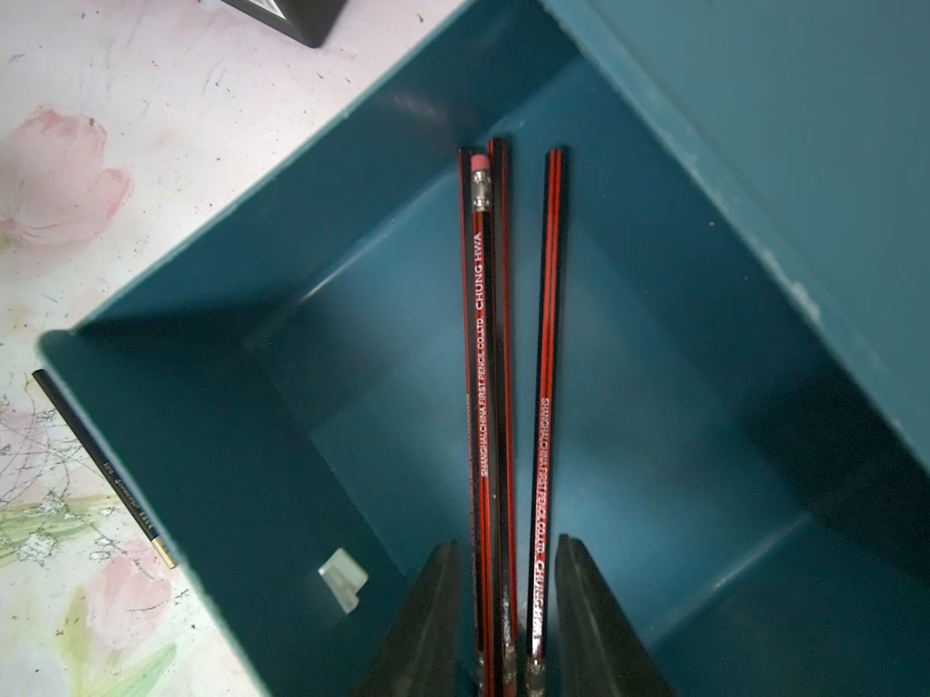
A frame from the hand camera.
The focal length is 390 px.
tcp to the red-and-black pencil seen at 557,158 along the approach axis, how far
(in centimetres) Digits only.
9.3
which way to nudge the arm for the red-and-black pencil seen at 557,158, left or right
right
